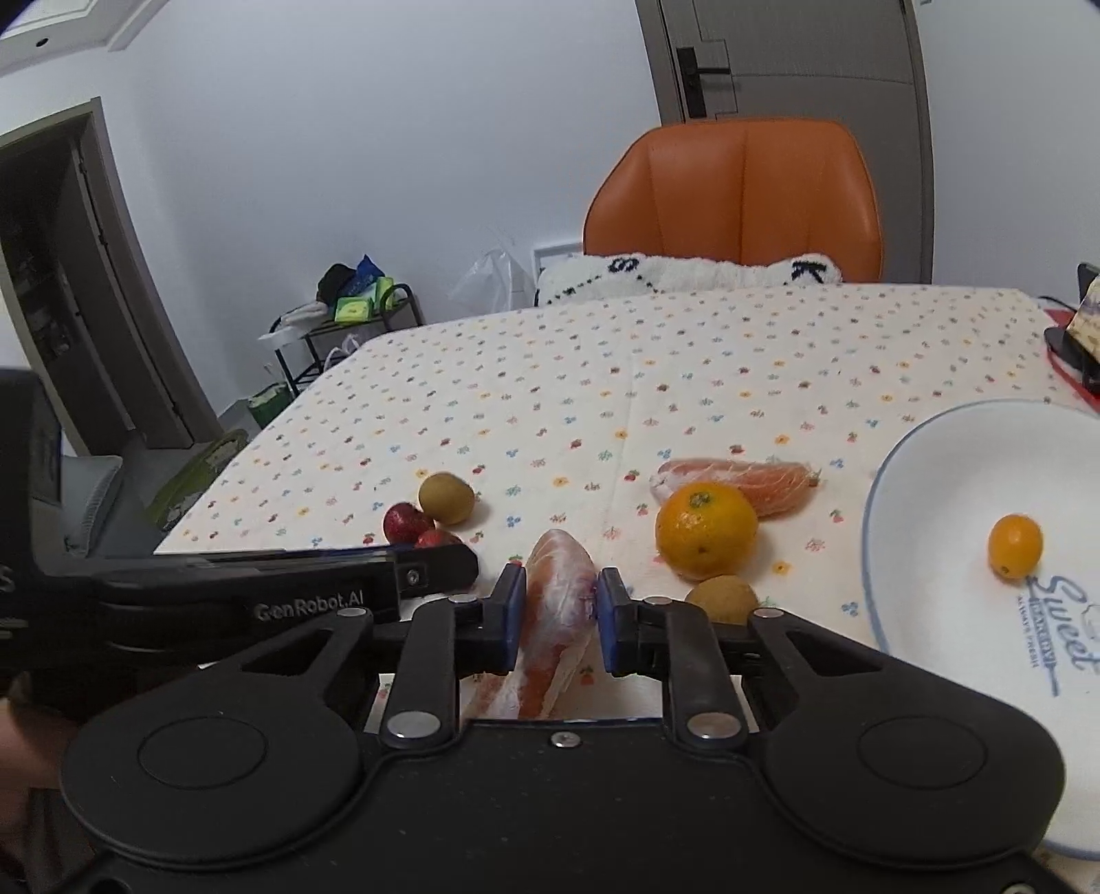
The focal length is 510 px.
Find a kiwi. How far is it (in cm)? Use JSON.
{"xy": [448, 498], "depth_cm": 24.2}
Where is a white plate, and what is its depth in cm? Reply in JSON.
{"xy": [975, 463], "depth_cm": 17.1}
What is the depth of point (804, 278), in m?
0.56
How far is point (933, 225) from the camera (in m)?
1.24
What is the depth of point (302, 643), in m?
0.08
